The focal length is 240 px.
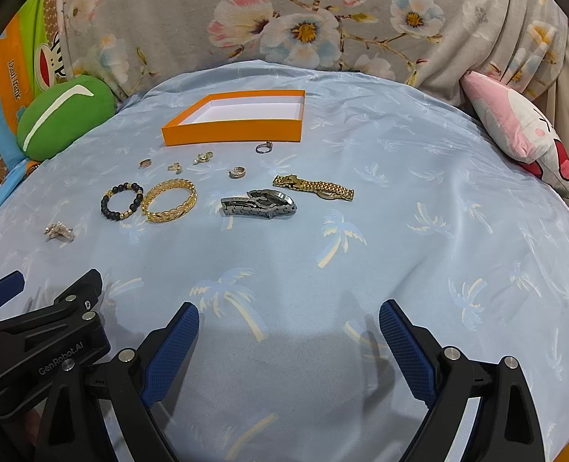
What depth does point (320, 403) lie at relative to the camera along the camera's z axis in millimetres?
93

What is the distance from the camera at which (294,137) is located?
0.30m

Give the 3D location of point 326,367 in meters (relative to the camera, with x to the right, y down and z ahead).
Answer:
(0.021, 0.070, 0.108)

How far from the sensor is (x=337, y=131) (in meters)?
0.33

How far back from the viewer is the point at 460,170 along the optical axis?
0.873 feet

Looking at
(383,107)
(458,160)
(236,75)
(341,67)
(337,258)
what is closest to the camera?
(337,258)

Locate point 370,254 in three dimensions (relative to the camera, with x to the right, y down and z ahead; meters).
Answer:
(0.062, 0.016, 0.165)

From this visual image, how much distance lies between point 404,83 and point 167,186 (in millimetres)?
703

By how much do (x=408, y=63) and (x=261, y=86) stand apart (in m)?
0.44

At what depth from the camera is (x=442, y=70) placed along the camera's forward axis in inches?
18.27

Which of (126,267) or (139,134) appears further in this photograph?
(139,134)

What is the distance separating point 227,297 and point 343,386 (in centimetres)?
8.5

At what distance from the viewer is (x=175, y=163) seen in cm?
26.7

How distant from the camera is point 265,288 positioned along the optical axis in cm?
14.4

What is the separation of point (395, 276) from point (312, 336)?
0.237ft

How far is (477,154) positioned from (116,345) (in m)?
0.59

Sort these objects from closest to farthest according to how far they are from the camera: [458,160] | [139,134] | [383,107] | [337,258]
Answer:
[337,258] < [458,160] < [139,134] < [383,107]

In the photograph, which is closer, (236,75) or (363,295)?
(363,295)

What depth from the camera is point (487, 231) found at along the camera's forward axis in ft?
0.60

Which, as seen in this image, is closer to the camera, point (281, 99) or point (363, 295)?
point (363, 295)

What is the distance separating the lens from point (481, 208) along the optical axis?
21.0 centimetres

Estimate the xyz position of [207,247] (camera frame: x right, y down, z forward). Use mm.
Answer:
(-57, 12, 170)

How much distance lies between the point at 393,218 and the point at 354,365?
132 mm
